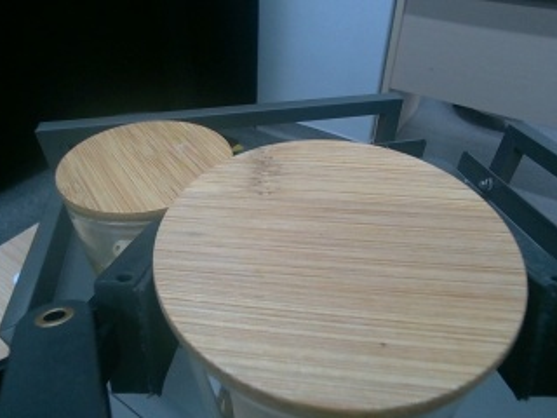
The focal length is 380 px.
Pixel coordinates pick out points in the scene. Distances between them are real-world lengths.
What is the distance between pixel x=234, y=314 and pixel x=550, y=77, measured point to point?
144.7 centimetres

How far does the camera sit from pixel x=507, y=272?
6.6 centimetres

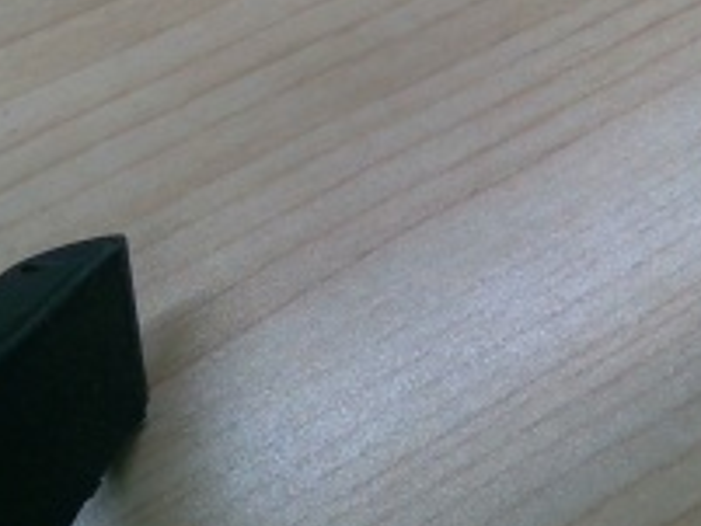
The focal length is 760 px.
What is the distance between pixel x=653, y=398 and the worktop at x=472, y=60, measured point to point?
7.3 centimetres

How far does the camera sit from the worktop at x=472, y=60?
14.8 centimetres

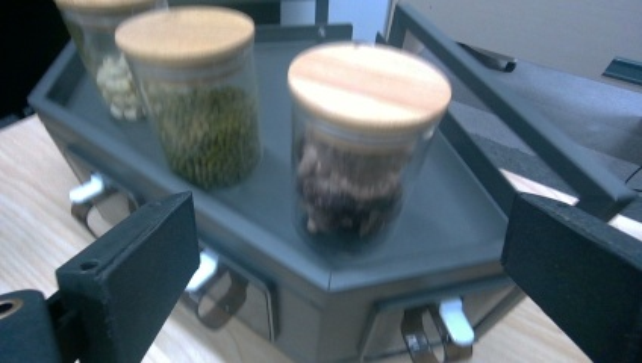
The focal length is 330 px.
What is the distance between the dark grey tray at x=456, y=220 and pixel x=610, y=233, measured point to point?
12.6 centimetres

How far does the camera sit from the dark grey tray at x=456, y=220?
19.1 centimetres

